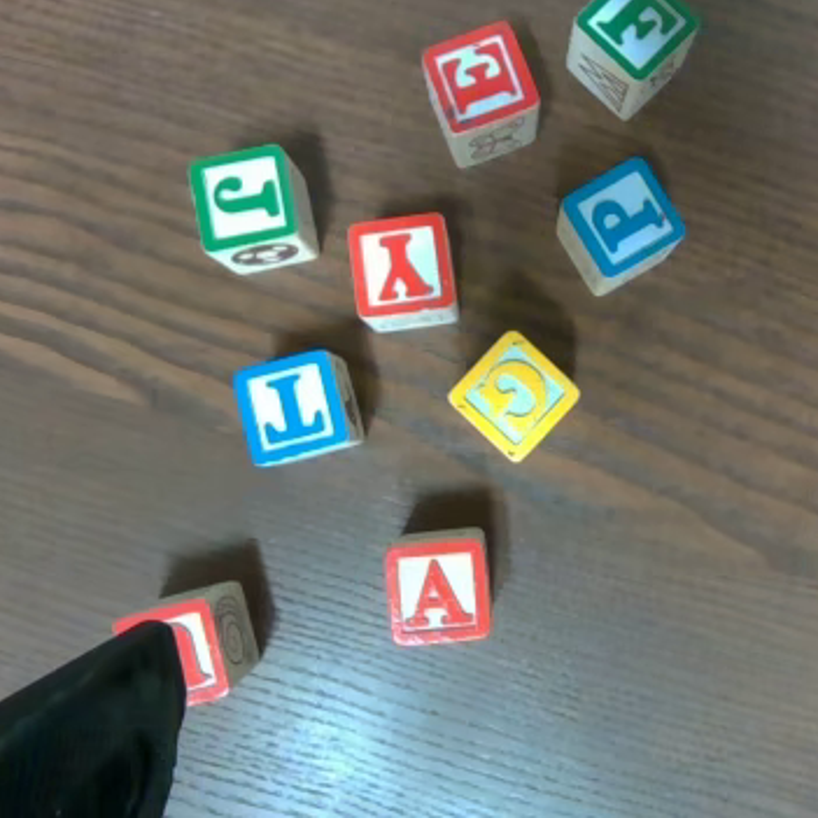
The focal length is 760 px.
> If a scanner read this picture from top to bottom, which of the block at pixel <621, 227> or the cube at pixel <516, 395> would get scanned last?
the cube
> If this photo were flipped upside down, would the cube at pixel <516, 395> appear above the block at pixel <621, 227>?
yes
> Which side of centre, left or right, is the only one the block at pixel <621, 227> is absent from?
left
